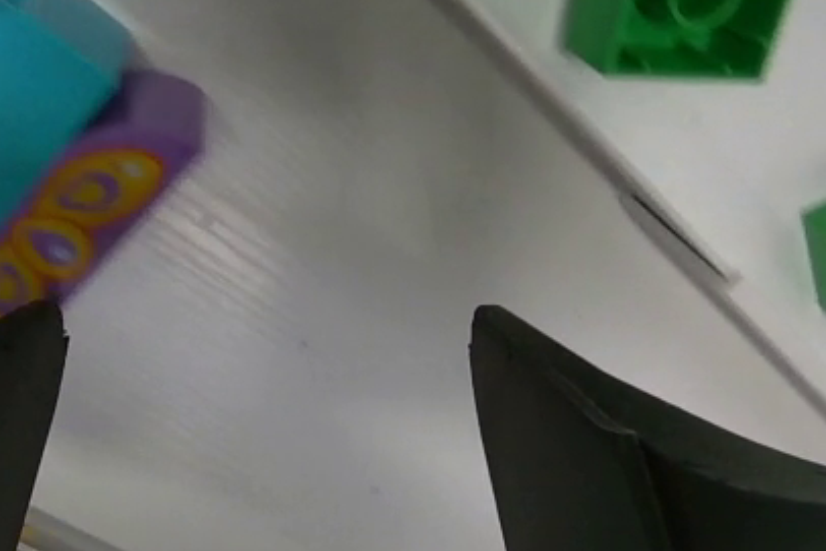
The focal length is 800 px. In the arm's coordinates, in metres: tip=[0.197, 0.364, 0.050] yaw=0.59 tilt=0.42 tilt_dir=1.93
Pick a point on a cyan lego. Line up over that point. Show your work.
Cyan lego: pixel (39, 62)
Going straight down, the gripper lands at: (254, 233)
Error right in the image ≈ -0.035 m
Error up in the image ≈ 0.049 m
Image right, in the arm's axes = (cos(yaw), sin(yaw)) = (cos(0.59), sin(0.59)) = (0.831, 0.556)
Image up, in the arm's axes = (-sin(yaw), cos(yaw)) = (-0.556, 0.831)
Move = error right × image right + error up × image up = -0.035 × (0.831, 0.556) + 0.049 × (-0.556, 0.831) = (-0.056, 0.021) m
New position = tip + move = (0.197, 0.364) + (-0.056, 0.021) = (0.141, 0.385) m
Length of the move = √((-0.056)² + 0.021²) = 0.060 m
Lined up already (within 0.02 m)? 0.060 ≥ 0.02, so no
